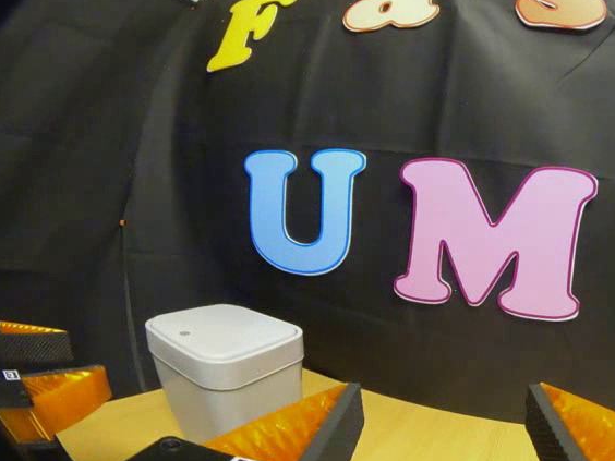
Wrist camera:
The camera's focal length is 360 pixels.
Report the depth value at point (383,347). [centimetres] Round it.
69cm
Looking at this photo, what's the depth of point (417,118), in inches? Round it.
24in
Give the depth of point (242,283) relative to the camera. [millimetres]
917mm
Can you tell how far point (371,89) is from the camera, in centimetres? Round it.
67cm
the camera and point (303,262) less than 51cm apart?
no
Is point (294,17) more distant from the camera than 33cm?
yes
